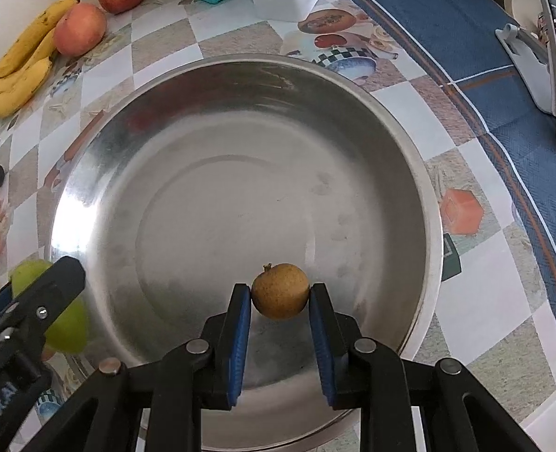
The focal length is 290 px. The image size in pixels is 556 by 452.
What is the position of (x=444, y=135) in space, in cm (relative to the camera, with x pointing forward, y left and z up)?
(16.2, -11.2, 6.0)

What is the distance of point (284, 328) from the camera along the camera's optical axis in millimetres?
149

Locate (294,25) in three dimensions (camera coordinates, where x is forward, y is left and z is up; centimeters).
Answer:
(20.7, -1.5, 17.5)

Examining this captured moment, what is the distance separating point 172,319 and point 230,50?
8.30 inches

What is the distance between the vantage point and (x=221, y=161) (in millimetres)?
179

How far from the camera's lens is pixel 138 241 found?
174mm

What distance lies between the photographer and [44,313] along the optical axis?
8.1 cm

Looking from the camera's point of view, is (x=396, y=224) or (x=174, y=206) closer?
(x=396, y=224)

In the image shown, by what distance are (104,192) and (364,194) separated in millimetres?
175

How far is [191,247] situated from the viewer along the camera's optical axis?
16.8cm

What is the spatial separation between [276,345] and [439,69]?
9.10 inches

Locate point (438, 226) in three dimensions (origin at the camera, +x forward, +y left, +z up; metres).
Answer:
(0.119, -0.075, -0.001)

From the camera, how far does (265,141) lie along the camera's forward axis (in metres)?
0.177

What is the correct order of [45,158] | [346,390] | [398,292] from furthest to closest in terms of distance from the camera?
[45,158], [398,292], [346,390]

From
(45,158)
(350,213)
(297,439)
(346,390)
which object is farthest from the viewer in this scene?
(45,158)

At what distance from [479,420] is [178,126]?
220mm

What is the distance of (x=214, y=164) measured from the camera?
180 millimetres

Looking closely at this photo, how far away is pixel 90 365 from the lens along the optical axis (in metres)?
0.132

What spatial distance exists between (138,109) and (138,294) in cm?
12.5

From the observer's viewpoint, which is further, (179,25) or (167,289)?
(179,25)

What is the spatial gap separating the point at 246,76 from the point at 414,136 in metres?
0.116

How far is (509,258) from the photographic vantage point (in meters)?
0.137

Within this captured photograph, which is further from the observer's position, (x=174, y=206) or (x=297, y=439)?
(x=174, y=206)
